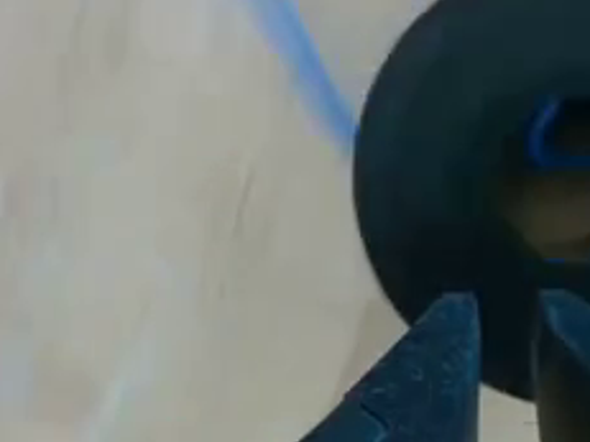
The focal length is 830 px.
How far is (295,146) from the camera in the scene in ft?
0.52

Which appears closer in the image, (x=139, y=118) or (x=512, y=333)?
(x=512, y=333)

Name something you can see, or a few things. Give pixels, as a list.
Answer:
- top disc (463, 279)

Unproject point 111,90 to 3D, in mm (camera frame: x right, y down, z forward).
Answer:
(-35, -25, 165)

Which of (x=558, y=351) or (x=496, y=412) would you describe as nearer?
(x=558, y=351)

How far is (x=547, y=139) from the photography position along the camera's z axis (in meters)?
0.14

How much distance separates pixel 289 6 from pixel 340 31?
0.036 ft

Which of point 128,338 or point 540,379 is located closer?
point 540,379

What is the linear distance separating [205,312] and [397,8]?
0.07m

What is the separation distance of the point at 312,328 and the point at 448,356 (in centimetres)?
8.2

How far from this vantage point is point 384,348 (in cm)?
16.0

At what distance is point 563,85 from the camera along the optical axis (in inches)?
5.37

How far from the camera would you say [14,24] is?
0.17 m

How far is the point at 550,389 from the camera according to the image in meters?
0.09

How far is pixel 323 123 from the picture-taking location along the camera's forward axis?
0.16 metres

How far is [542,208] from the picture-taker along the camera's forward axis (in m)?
0.14

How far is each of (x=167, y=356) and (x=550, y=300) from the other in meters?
0.09

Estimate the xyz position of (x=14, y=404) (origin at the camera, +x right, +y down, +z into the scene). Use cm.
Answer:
(-5.5, 3.6, 17.4)
